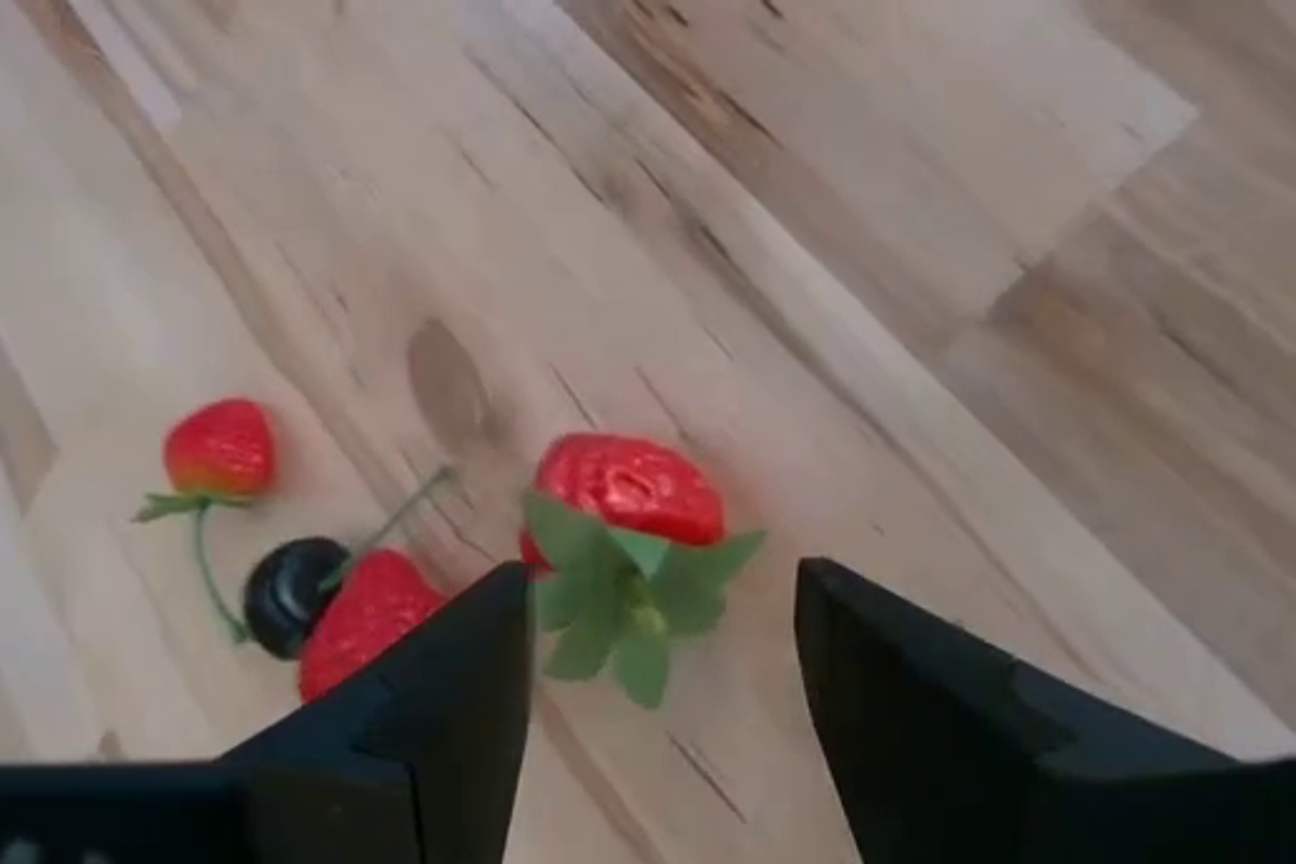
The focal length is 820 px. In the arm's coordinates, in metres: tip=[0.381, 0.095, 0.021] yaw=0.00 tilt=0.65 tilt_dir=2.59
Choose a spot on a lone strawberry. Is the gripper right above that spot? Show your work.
Lone strawberry: at (621, 491)
Where the gripper would land: (721, 577)
Gap right in the picture: about -0.009 m
Gap up in the picture: about 0.013 m
Picture right, in the arm's axes = (cos(yaw), sin(yaw)) = (cos(0.00), sin(0.00)) = (1.000, 0.000)
Picture up, in the arm's axes = (-sin(yaw), cos(yaw)) = (0.000, 1.000)
Move = gap right * picture right + gap up * picture up = -0.009 * (1.000, 0.000) + 0.013 * (0.000, 1.000) = (-0.009, 0.013) m
Target = tip + move = (0.381, 0.095) + (-0.009, 0.013) = (0.372, 0.108) m
Length of the move = sqrt((-0.009)^2 + 0.013^2) = 0.016 m
Lined up (within 0.02 m)? 0.016 < 0.02, so yes
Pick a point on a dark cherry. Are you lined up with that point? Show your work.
Dark cherry: at (295, 591)
Where the gripper would land: (721, 577)
Gap right in the picture: about -0.087 m
Gap up in the picture: about -0.011 m
Picture right, in the arm's axes = (cos(yaw), sin(yaw)) = (cos(0.00), sin(0.00)) = (1.000, 0.000)
Picture up, in the arm's axes = (-sin(yaw), cos(yaw)) = (0.000, 1.000)
Move = gap right * picture right + gap up * picture up = -0.087 * (1.000, 0.000) + (-0.011) * (0.000, 1.000) = (-0.087, -0.011) m
Target = tip + move = (0.381, 0.095) + (-0.087, -0.011) = (0.294, 0.084) m
Length of the move = sqrt((-0.087)^2 + (-0.011)^2) = 0.088 m
Lined up (within 0.02 m)? 0.088 >= 0.02, so no
